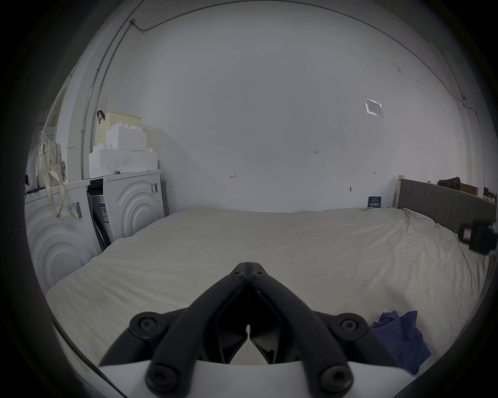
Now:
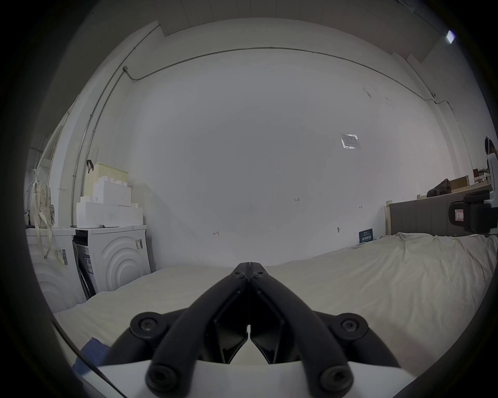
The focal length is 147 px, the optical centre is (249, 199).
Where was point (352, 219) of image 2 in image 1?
[364, 182]
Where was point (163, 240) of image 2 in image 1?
[178, 183]
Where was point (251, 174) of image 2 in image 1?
[273, 121]
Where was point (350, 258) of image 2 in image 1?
[358, 217]
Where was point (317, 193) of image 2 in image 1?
[335, 150]
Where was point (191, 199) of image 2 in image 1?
[209, 141]
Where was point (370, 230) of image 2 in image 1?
[379, 198]
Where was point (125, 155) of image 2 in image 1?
[137, 102]
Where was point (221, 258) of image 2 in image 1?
[236, 202]
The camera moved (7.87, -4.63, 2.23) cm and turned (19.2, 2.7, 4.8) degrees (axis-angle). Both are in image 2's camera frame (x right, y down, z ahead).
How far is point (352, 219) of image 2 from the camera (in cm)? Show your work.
Same point in image 1: (364, 182)
Lens distortion: too large to triangulate
Estimated depth ~ 106.5 cm
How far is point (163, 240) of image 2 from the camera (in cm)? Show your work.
Same point in image 1: (178, 183)
Lens distortion: too large to triangulate
Estimated depth ~ 111.1 cm
